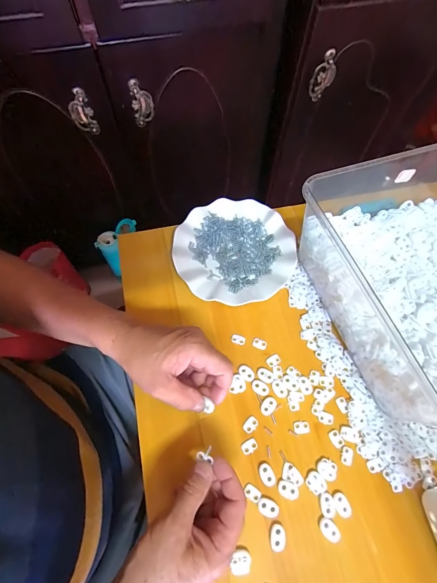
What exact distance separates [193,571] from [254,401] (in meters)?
0.17

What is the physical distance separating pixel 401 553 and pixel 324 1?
2.503ft

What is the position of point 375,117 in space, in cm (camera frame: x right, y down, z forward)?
(35.5, -39.4, 68.2)

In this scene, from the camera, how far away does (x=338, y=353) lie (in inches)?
16.02

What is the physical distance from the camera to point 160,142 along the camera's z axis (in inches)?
27.62

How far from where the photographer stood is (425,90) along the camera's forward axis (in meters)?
0.65

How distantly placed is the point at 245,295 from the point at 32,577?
347 millimetres

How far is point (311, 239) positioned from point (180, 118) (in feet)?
1.48

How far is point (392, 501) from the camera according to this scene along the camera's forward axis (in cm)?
34.3

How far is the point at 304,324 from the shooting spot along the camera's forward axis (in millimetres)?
428

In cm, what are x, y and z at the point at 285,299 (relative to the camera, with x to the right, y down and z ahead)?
(9.9, 1.2, 44.3)

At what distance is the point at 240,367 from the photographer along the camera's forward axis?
39.8 centimetres

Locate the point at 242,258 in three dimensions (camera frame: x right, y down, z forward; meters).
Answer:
(0.037, -0.051, 0.471)

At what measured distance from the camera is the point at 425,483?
1.129ft

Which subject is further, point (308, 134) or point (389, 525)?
point (308, 134)

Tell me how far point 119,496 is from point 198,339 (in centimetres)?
28.1

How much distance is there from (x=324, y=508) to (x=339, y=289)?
0.25m

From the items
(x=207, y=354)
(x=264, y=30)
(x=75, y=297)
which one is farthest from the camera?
(x=264, y=30)

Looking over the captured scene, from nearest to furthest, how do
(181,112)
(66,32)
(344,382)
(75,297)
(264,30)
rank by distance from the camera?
1. (75,297)
2. (344,382)
3. (66,32)
4. (264,30)
5. (181,112)

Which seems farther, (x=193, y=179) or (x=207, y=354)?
(x=193, y=179)

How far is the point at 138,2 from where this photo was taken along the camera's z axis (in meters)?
0.45

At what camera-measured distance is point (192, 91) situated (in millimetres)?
605
